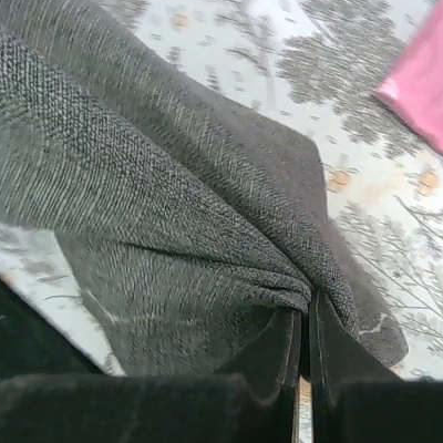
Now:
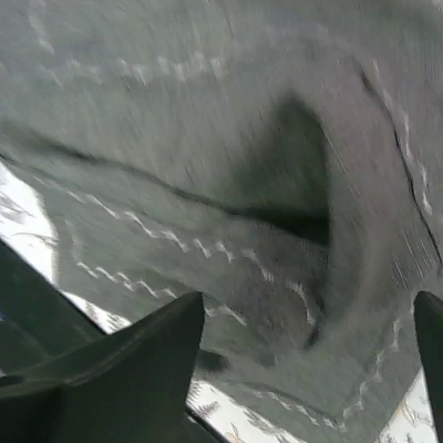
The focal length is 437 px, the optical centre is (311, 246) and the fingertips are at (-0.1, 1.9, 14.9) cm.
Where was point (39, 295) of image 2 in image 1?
[51, 356]
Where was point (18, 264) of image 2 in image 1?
[37, 327]
